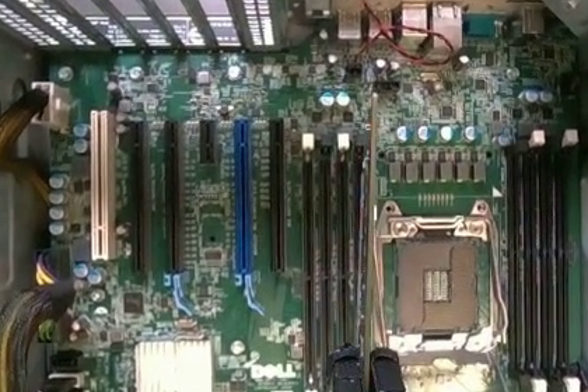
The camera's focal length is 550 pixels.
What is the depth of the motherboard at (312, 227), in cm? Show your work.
Actual span ~ 31.6 cm
Edges: (50, 234), (579, 221)
Apparent span = sqrt((579 - 50)**2 + (234 - 221)**2) = 529 px
Distance from the camera = focal length * actual span / apparent span = 550 * 31.6 / 529 = 32.9 cm
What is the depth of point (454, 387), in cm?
33.5
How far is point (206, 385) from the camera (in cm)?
32.4
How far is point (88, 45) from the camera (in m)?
0.32
